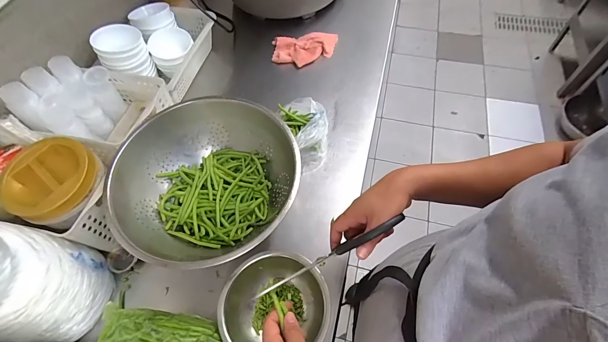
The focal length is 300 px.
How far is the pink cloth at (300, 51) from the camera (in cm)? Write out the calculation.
Endpoints: (272, 54), (335, 46)
Real size ≈ 18.0 cm
Apparent size = √((335 − 272)² + (54 − 46)²) = 64 px
Distance from the camera = focal length × real size ÷ apparent size = 300 × 18.0 ÷ 64 = 84.4 cm
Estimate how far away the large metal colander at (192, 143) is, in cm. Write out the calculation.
Endpoints: (105, 182), (299, 182)
Real size ≈ 37.2 cm
Apparent size = 299 − 105 = 194 px
Distance from the camera = focal length × real size ÷ apparent size = 300 × 37.2 ÷ 194 = 57.5 cm
